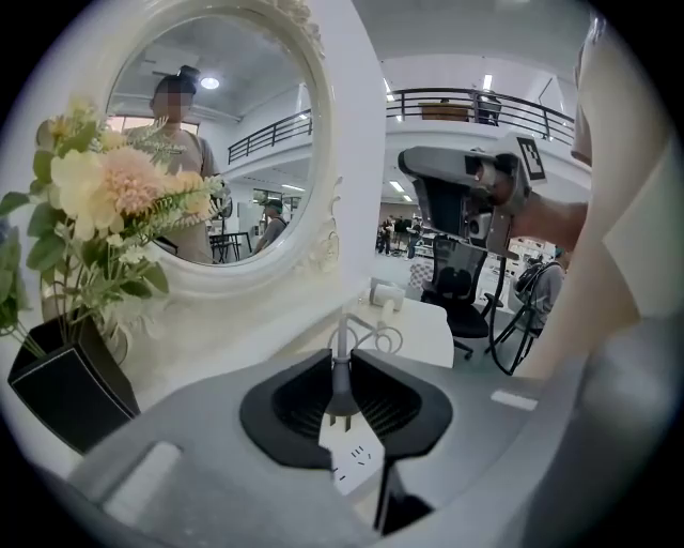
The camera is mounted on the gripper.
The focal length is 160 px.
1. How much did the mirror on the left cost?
I can't tell the mirror's price from a photo.
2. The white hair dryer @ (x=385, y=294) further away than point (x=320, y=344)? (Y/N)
Y
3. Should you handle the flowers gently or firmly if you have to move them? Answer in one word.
Gently
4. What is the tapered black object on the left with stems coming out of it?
It's a vase holding a flower arrangement.
